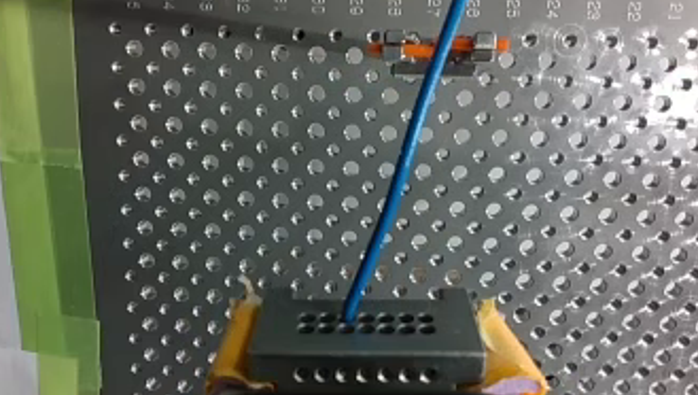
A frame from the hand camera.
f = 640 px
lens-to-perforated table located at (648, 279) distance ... 351 millimetres
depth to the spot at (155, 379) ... 393 millimetres
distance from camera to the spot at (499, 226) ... 353 millimetres
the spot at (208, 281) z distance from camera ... 376 millimetres
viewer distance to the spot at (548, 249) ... 353 millimetres
